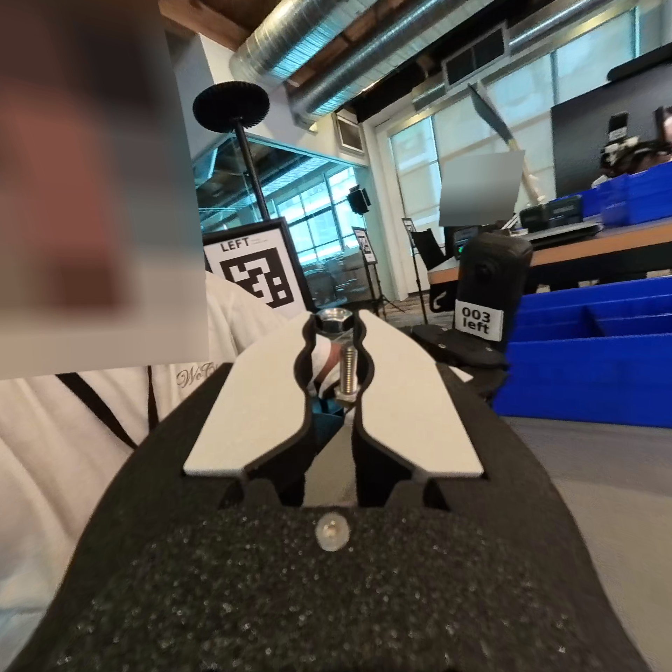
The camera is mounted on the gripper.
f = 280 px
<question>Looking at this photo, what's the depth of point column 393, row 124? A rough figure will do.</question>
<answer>That's 4.27 m.</answer>
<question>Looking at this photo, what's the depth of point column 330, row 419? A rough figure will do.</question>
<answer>That's 0.52 m.</answer>
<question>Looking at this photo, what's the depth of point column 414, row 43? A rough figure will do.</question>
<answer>That's 2.62 m.</answer>
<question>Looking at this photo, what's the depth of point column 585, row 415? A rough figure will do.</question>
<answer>That's 0.30 m.</answer>
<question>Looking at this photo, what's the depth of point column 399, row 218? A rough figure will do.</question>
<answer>That's 4.81 m.</answer>
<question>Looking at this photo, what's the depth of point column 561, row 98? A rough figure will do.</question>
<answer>That's 3.51 m.</answer>
